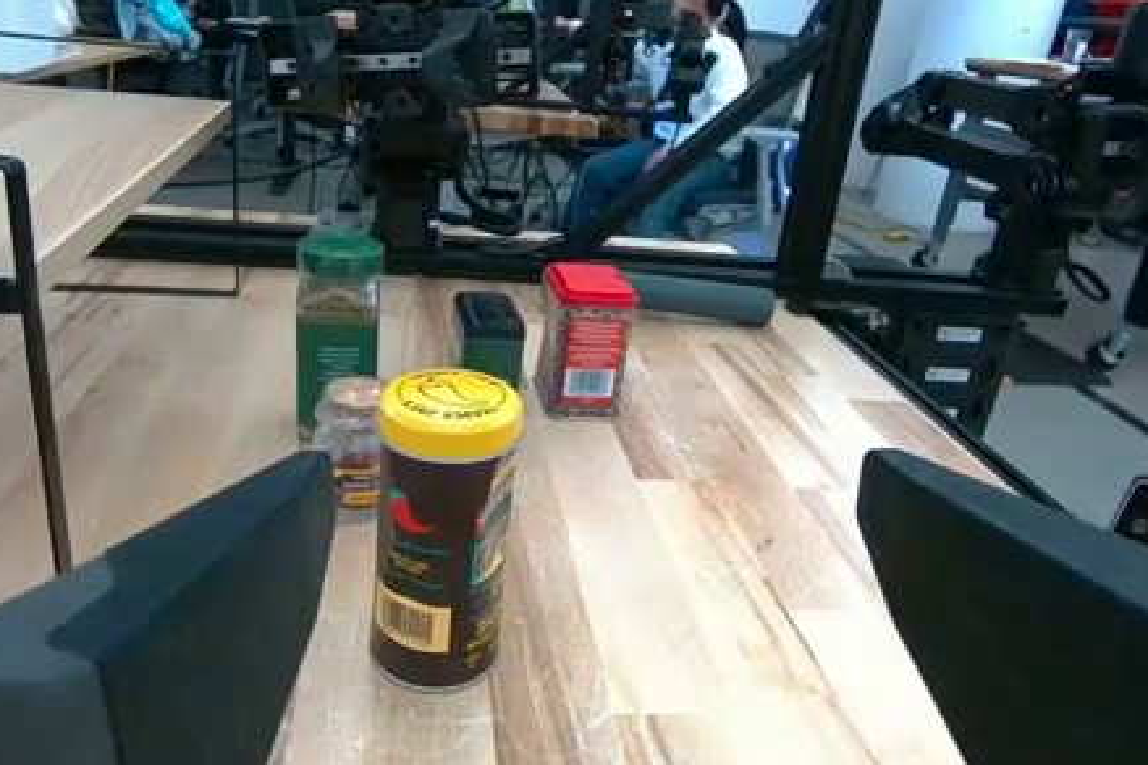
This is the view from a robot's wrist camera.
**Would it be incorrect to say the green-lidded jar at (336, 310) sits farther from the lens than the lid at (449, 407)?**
no

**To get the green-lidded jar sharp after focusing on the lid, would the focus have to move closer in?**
no

